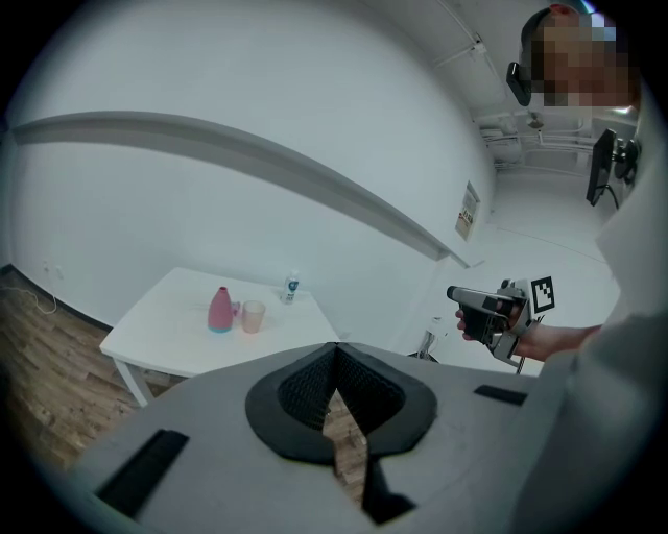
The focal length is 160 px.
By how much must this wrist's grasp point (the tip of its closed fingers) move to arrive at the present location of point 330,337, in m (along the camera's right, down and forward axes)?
(-0.030, 0.254, 0.542)

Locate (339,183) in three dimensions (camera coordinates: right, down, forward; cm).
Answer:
(2.7, -51.1, 89.1)

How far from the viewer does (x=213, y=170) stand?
0.621 meters

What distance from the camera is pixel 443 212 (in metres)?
1.165

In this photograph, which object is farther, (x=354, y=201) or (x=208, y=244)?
(x=354, y=201)

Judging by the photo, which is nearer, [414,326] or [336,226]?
[336,226]

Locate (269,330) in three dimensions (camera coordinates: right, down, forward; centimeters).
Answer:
(-24.9, 24.1, 55.1)

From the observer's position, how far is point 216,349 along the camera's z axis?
0.365 metres

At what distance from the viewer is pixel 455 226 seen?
53.37 inches

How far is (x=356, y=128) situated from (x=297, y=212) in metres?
0.577

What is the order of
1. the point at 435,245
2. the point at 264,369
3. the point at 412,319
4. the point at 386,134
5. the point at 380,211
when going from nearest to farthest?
1. the point at 264,369
2. the point at 386,134
3. the point at 380,211
4. the point at 435,245
5. the point at 412,319

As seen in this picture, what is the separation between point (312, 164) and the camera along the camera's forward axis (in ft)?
2.385

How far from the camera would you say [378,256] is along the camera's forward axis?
1.212 meters

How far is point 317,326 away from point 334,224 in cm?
62.6

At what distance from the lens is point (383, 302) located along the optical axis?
1407mm

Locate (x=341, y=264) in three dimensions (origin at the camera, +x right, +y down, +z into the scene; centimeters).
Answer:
(4.6, -1.8, 110.0)

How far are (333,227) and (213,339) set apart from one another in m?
0.850

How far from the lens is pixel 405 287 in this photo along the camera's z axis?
1477 millimetres

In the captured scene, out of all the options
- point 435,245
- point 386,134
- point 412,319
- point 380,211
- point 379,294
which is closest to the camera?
point 386,134

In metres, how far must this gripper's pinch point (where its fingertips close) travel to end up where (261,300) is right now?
0.715

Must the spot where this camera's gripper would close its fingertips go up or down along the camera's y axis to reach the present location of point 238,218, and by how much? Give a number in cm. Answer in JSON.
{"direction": "up", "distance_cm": 31.5}

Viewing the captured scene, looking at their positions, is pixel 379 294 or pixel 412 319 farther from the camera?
pixel 412 319

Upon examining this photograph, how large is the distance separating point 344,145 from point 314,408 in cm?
96.1

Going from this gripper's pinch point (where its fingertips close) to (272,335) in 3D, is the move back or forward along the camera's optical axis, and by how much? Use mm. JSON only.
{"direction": "forward", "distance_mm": 422}

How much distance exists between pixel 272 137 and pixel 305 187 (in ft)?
1.066

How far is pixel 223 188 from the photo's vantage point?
2.212 ft

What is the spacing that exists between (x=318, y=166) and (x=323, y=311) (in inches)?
37.63
